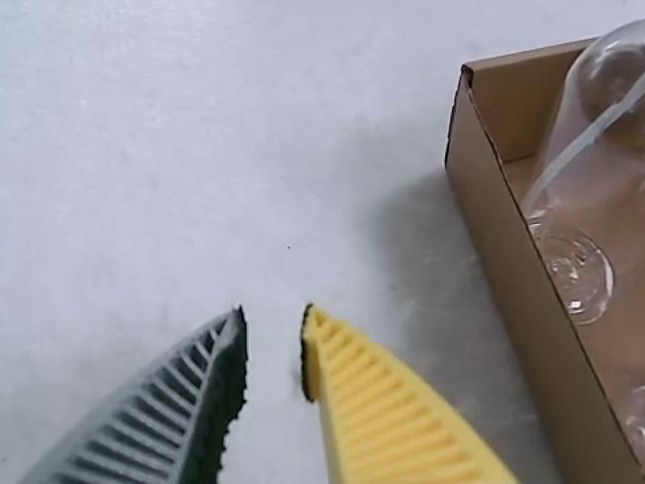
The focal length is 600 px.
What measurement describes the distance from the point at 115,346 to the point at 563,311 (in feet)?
0.446

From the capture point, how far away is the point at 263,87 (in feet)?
0.834

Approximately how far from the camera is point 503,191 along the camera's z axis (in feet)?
0.577

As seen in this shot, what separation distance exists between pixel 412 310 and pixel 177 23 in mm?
176

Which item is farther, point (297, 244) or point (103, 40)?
point (103, 40)

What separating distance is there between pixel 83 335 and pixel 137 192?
5.9cm

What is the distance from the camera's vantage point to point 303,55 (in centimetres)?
26.3

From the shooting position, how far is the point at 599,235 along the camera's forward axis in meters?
0.210

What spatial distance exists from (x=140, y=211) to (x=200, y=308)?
0.159 ft

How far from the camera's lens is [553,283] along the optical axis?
0.156m

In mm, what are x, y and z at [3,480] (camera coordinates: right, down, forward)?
(-95, 71, 177)

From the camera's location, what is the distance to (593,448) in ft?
0.499

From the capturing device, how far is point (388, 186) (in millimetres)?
226

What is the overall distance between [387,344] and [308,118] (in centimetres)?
10.0

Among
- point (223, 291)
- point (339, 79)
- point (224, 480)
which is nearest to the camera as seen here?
point (224, 480)

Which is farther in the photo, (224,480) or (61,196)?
(61,196)

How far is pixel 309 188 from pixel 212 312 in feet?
0.197

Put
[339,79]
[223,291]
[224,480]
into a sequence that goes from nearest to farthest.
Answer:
[224,480] → [223,291] → [339,79]

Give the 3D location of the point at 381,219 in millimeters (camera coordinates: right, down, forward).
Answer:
(21, -8, 219)

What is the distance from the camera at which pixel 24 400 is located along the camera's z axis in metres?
0.189

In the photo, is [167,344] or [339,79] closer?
[167,344]

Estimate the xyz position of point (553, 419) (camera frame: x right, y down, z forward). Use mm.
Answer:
(64, 49, 174)

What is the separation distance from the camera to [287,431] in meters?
0.183
